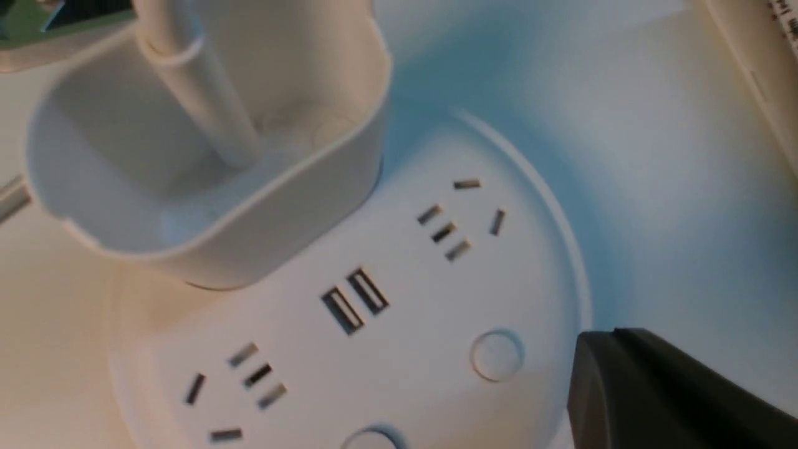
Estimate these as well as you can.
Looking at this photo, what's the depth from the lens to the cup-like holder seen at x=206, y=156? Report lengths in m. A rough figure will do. around 0.15 m
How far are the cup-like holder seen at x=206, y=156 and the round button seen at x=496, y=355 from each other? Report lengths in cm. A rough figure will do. around 9 cm
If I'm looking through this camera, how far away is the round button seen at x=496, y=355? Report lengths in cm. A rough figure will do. around 14 cm
